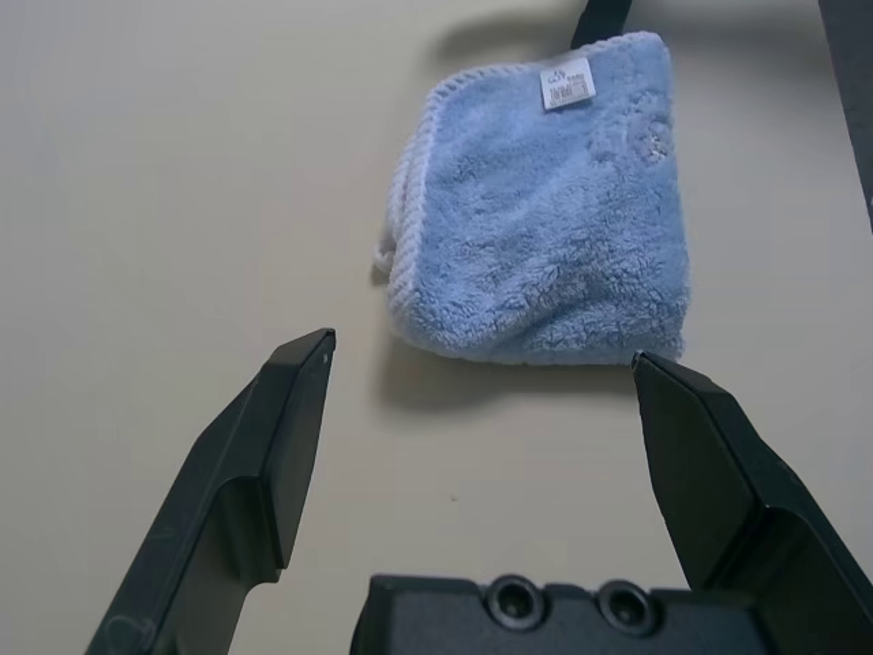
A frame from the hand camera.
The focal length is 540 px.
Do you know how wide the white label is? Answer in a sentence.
The breadth of the white label is about 2.6 cm.
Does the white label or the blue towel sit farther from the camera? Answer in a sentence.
Of the white label and the blue towel, the one with the larger depth is the white label.
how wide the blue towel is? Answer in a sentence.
The breadth of the blue towel is about 13.8 cm.
